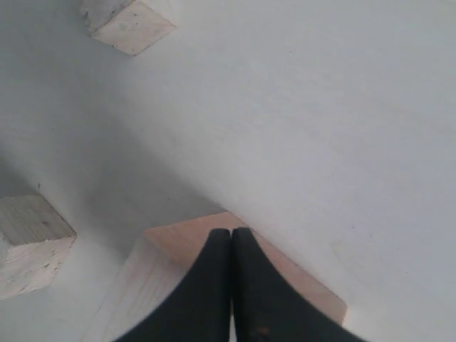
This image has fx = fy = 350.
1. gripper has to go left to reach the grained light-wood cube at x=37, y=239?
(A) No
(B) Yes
B
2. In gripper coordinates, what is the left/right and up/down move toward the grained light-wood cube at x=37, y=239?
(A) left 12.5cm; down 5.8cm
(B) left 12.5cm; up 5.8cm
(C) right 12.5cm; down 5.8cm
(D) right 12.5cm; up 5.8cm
A
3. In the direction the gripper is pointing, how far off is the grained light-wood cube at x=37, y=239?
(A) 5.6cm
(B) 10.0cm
B
